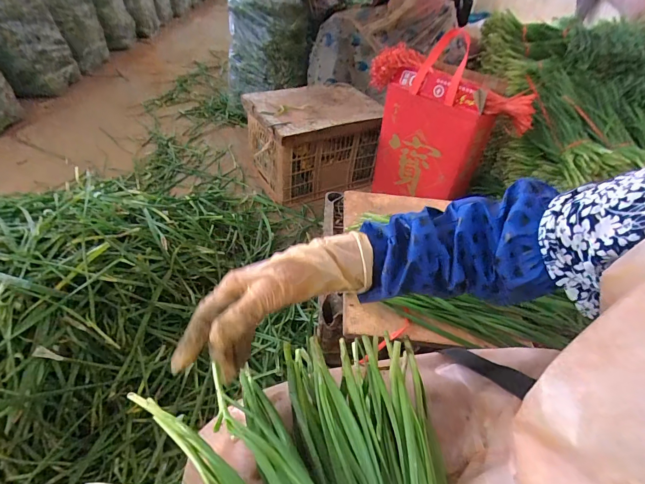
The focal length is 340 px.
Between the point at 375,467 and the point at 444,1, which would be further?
the point at 444,1

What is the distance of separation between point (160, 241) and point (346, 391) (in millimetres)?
617

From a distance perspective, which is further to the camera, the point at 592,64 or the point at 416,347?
the point at 592,64

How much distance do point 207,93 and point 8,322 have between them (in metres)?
1.707

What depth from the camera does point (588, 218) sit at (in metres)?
0.260

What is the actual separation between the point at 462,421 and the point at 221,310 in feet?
0.833

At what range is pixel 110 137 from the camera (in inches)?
60.43

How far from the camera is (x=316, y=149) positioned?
1.096 metres

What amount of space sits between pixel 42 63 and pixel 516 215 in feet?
7.128

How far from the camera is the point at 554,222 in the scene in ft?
0.929

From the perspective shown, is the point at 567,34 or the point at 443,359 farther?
the point at 567,34

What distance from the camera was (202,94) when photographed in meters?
1.922

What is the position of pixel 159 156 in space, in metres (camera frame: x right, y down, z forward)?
(-0.653, -0.343, 1.351)

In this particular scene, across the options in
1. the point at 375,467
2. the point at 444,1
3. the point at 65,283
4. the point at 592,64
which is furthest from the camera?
the point at 444,1

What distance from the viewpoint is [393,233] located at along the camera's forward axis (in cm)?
32.2

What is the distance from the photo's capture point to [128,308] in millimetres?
677

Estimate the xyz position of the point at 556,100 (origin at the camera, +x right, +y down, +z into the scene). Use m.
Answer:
(0.677, -0.410, 0.971)

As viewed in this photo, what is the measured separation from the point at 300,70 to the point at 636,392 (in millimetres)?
1626

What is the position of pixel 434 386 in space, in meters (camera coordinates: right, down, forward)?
(0.124, 0.159, 0.371)

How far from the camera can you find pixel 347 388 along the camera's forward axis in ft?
1.043

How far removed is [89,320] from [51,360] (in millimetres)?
80

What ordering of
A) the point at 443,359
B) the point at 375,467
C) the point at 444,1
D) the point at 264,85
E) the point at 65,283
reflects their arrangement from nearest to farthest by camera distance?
the point at 375,467
the point at 443,359
the point at 65,283
the point at 444,1
the point at 264,85

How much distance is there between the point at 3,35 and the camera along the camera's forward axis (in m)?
1.456
